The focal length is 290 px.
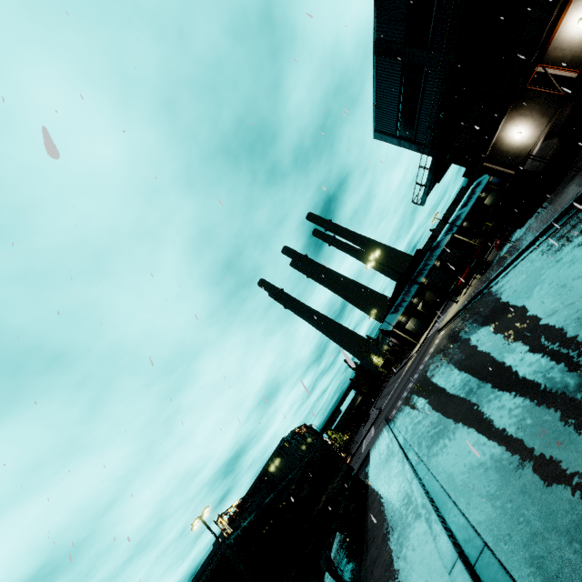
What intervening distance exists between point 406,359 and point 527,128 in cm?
4990

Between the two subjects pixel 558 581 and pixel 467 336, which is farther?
pixel 467 336

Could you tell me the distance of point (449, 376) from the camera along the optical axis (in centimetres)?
1447

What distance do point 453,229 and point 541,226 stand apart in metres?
62.3

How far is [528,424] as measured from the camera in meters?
5.55

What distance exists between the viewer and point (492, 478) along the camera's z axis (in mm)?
5625

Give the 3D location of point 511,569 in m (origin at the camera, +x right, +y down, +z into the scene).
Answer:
(2.97, 3.75, 3.92)

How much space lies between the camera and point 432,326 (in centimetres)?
4834

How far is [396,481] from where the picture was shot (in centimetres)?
1098

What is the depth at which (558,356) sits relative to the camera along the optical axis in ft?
19.6

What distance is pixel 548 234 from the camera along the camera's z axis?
12.2 metres

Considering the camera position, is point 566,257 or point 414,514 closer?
point 414,514

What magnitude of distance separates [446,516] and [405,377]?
3815 centimetres

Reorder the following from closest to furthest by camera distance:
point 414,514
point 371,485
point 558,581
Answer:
point 558,581, point 414,514, point 371,485

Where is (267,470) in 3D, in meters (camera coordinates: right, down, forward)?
(-6.32, 48.95, 79.31)

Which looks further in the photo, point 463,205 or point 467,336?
point 463,205

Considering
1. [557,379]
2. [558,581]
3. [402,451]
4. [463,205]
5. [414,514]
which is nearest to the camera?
[558,581]

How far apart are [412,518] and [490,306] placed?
11.8 meters

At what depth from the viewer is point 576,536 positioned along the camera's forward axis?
10.9 feet

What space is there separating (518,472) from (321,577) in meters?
7.59

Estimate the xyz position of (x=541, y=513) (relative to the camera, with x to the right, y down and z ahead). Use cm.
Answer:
(344, 306, 400)

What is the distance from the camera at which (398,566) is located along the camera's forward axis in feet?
21.3

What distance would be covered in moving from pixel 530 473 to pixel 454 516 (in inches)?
86.1
